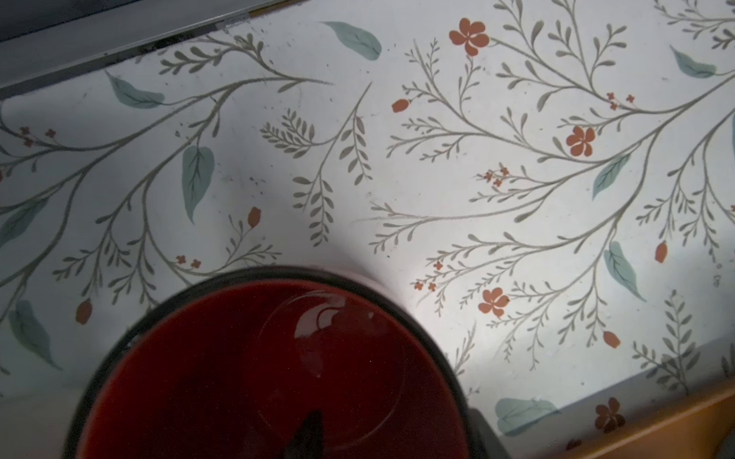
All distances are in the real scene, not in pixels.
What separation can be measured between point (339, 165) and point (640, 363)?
0.180 m

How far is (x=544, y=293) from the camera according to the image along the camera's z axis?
0.152 m

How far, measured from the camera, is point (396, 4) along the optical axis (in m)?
0.164

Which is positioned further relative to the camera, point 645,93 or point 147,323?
point 645,93

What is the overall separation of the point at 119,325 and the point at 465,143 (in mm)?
184

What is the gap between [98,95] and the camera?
0.537ft

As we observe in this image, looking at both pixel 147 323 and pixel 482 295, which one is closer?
pixel 147 323

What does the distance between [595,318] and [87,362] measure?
24.5 centimetres

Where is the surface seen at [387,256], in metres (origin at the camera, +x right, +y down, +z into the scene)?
(0.011, 0.013, 0.155)

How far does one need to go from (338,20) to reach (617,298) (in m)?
0.193

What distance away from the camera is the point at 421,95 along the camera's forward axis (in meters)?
0.161

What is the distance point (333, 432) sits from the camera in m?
0.134

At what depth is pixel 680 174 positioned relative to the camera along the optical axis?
15.5cm

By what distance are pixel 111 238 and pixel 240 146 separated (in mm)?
71

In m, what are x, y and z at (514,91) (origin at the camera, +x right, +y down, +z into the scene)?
(0.076, -0.066, 0.160)

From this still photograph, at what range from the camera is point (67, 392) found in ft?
0.504

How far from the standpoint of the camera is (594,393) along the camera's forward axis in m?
0.147

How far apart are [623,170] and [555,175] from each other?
0.122ft

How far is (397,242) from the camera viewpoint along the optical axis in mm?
156

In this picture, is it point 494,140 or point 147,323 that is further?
point 494,140

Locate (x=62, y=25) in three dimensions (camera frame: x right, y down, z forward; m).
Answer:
(-0.157, -0.098, 0.184)
